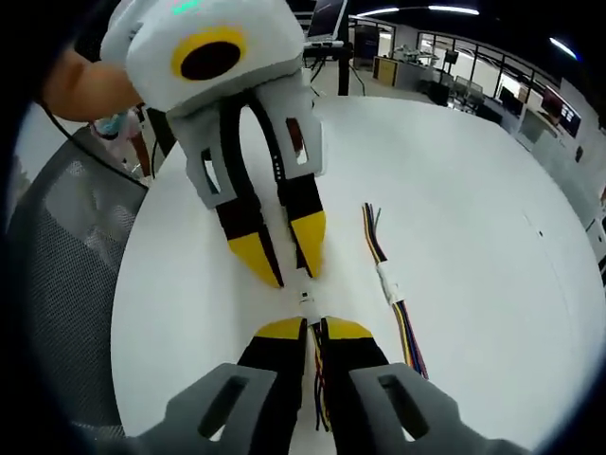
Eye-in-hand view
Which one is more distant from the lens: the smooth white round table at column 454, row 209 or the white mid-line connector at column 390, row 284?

The smooth white round table.

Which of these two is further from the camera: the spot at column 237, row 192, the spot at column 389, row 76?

The spot at column 389, row 76.

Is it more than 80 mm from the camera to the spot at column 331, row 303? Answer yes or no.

Yes.

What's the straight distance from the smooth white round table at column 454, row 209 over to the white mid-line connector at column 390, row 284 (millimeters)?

138 mm.

